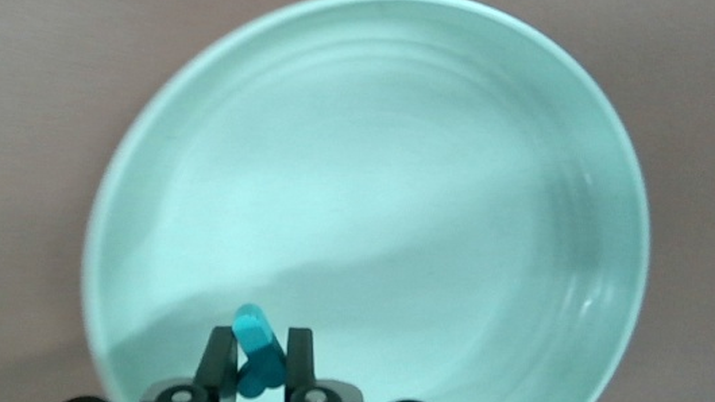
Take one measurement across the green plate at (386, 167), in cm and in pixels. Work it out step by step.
Real size ≈ 19.1 cm
Edge pixels: (104, 178), (647, 252)
Apparent size = √((647 − 104)² + (252 − 178)²) = 548 px
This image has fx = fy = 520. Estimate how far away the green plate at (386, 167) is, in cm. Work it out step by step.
Distance = focal length × real size / apparent size = 520 × 19.1 / 548 = 18.1 cm
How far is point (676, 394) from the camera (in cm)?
23.4
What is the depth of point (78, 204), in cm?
18.9
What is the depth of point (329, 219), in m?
0.20
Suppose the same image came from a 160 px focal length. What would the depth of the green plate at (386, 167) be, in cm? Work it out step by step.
Distance = focal length × real size / apparent size = 160 × 19.1 / 548 = 5.6 cm
